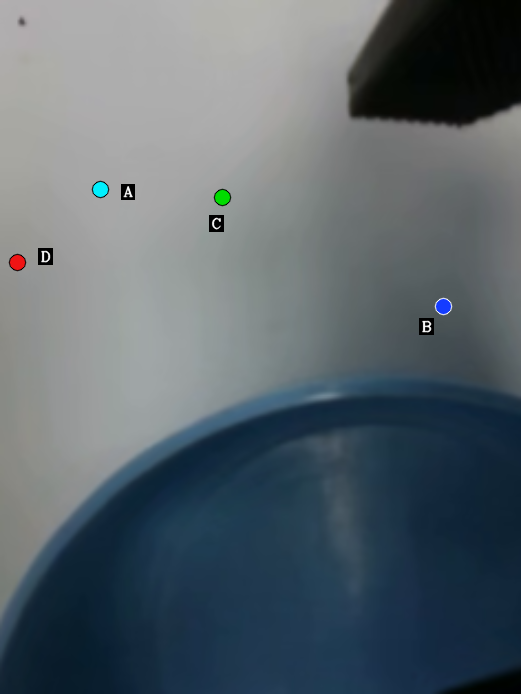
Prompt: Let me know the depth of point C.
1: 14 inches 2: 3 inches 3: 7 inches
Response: 3

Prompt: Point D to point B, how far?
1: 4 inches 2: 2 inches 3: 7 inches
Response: 1

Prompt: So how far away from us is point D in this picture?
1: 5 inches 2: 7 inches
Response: 2

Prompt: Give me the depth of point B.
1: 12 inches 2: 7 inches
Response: 2

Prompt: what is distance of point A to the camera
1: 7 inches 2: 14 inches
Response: 1

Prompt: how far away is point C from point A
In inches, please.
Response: 1 inch.

